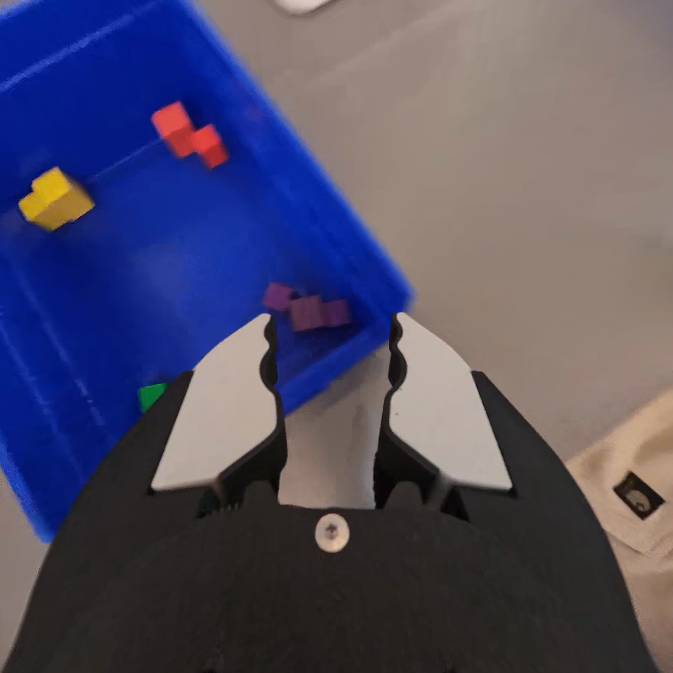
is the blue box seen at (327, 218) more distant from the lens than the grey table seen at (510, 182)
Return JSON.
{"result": false}
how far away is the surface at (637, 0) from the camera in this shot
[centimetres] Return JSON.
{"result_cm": 28.7}
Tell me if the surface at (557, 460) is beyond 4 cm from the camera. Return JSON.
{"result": true}
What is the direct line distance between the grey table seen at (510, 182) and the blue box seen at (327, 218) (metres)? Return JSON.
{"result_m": 0.200}
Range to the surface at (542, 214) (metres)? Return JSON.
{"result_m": 0.258}
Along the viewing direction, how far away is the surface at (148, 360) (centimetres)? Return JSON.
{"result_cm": 24.1}
